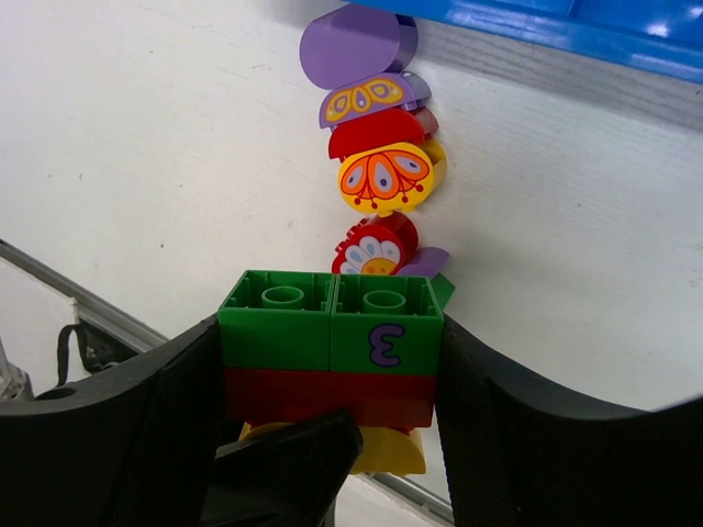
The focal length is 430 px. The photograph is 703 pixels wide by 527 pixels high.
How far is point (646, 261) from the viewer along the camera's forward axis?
9.69 inches

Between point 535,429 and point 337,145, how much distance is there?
0.231 metres

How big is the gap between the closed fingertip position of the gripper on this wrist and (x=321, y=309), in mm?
19

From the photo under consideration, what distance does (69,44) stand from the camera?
36.9 cm

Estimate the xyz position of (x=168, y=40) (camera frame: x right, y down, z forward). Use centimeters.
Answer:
(-13.9, -17.5, 32.4)

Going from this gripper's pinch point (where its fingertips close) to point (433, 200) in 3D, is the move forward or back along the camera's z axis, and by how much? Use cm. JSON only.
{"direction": "forward", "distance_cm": 13.7}

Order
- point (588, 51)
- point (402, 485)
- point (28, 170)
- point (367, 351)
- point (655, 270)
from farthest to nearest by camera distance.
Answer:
point (28, 170) → point (402, 485) → point (655, 270) → point (588, 51) → point (367, 351)

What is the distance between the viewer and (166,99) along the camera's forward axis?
1.143 ft

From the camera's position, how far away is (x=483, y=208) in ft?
0.899

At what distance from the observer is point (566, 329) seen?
0.283 metres

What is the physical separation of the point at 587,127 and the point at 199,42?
0.269 m

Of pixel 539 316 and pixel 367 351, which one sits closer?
pixel 367 351

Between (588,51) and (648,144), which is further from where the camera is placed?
(648,144)

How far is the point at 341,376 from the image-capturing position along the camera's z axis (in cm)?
12.5

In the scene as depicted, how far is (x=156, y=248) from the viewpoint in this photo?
43.1cm

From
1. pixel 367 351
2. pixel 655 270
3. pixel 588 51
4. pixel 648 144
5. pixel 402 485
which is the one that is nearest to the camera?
pixel 367 351

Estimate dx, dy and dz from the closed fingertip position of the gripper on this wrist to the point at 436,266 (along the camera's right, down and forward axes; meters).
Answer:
(0.061, -0.019, 0.129)

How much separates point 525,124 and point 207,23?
0.759 ft

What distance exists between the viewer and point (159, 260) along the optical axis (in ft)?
1.431

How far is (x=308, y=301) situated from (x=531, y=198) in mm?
177

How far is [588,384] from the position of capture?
29.2 cm

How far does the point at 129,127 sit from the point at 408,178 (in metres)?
0.272

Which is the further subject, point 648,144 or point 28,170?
point 28,170

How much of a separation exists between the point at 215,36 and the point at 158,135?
0.106m

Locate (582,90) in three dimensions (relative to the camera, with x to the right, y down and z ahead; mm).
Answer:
(123, -95, 226)

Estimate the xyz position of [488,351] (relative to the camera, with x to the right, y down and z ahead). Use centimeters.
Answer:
(3.3, 2.0, 10.4)

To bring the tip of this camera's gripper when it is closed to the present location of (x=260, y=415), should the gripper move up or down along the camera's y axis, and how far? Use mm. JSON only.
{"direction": "down", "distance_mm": 28}
